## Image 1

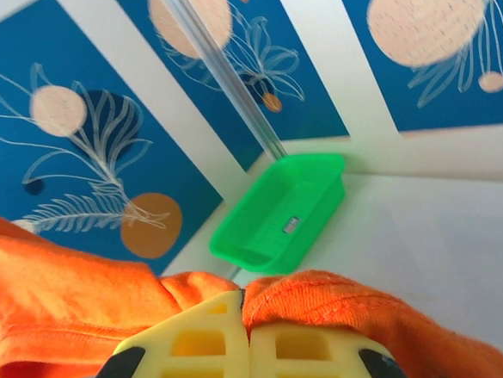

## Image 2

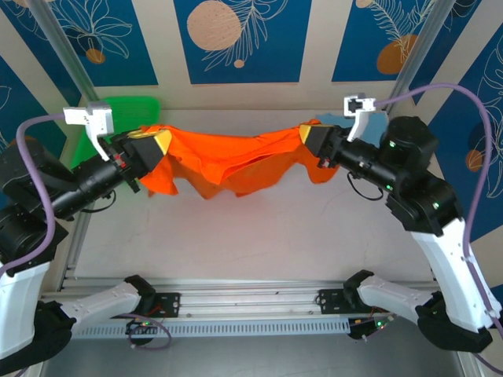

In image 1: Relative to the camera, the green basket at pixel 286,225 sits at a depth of 36.5 inches.
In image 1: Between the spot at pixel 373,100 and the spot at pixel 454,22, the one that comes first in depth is the spot at pixel 454,22.
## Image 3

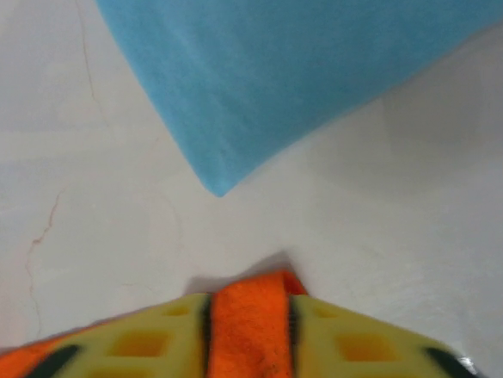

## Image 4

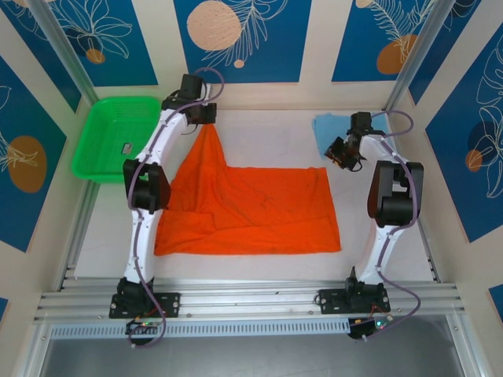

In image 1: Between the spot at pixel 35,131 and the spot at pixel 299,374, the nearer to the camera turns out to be the spot at pixel 299,374.
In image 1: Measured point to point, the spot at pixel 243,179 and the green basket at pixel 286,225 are 7.4 inches apart.
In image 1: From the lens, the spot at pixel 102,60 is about 28.9 inches away.
